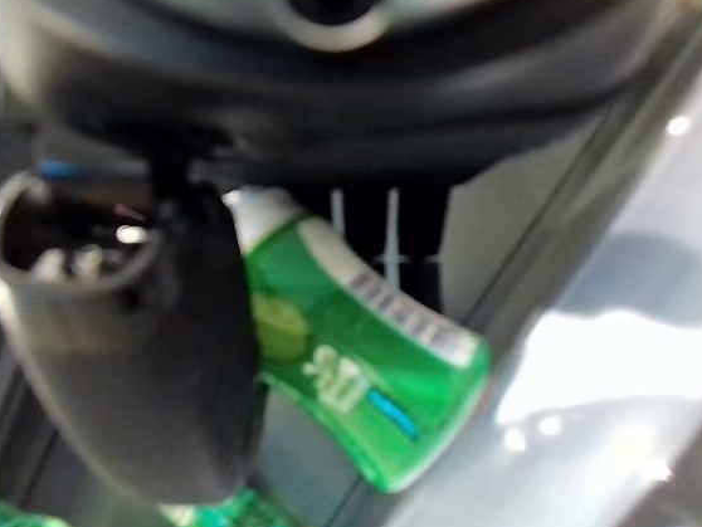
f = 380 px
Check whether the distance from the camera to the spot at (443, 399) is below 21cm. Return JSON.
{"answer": true}
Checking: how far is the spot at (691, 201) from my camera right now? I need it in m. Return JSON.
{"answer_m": 0.140}
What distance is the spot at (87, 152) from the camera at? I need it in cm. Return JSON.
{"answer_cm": 5.7}
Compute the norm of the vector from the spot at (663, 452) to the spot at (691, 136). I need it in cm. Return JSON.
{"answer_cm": 12.4}
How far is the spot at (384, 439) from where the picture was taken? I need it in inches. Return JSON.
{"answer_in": 3.5}
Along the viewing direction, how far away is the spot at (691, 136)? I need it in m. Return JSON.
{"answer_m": 0.141}
